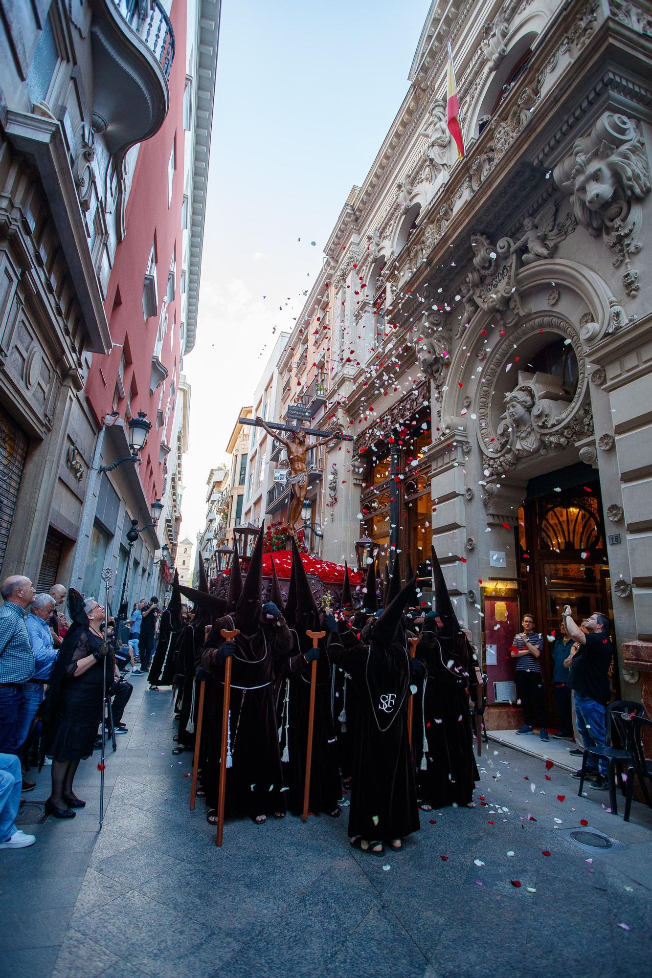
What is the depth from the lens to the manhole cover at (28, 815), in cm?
444.1
